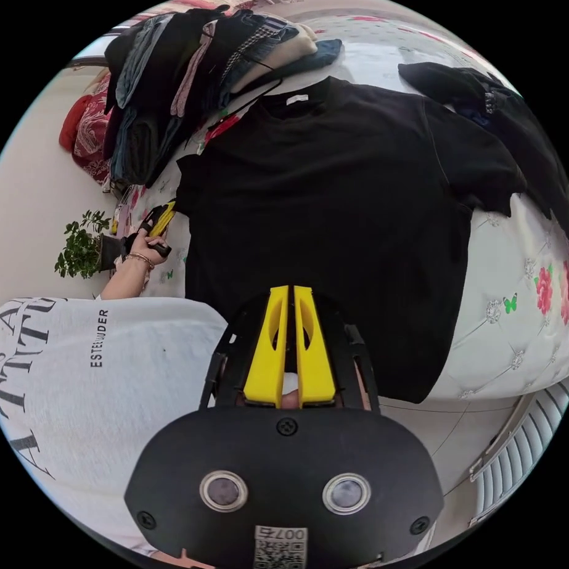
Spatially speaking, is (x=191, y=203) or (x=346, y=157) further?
(x=191, y=203)

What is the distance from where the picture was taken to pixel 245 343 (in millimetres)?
77

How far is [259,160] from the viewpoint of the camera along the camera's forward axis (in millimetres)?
296

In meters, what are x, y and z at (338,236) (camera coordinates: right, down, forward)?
(0.078, -0.070, 0.240)

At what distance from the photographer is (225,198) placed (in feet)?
1.089

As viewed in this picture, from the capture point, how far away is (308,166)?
0.255m

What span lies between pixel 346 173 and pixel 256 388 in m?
0.292

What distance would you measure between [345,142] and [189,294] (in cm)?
45.7

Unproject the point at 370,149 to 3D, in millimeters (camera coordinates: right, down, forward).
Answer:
(137, -216, 207)

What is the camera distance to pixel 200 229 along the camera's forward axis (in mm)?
370

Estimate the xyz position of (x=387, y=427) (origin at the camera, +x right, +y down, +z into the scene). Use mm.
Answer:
(34, 46, 39)

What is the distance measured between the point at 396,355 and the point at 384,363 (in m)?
0.021

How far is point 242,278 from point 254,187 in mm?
178

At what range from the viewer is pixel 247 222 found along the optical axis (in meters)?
0.312

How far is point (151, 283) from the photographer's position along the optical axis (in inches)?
21.62

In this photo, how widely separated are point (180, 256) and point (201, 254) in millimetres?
141

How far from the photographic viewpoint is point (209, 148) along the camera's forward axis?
36.9cm

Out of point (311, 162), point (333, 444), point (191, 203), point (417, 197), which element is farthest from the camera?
point (191, 203)

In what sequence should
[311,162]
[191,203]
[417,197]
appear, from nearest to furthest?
[417,197] < [311,162] < [191,203]

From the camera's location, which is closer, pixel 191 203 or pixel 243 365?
pixel 243 365

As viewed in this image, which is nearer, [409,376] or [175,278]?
[409,376]

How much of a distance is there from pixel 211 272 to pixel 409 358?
39.2 cm

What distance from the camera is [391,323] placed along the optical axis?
206 millimetres
